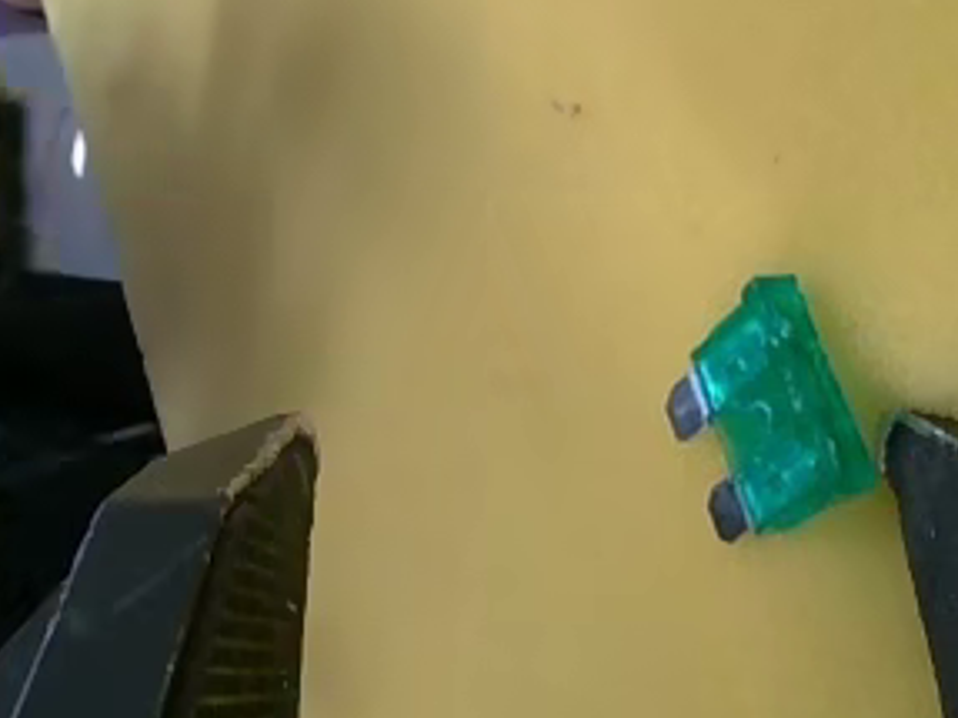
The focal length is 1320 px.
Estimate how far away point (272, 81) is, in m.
0.21
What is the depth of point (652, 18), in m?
0.12
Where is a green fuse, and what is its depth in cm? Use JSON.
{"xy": [759, 385], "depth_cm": 10.6}
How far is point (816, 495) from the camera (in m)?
0.10
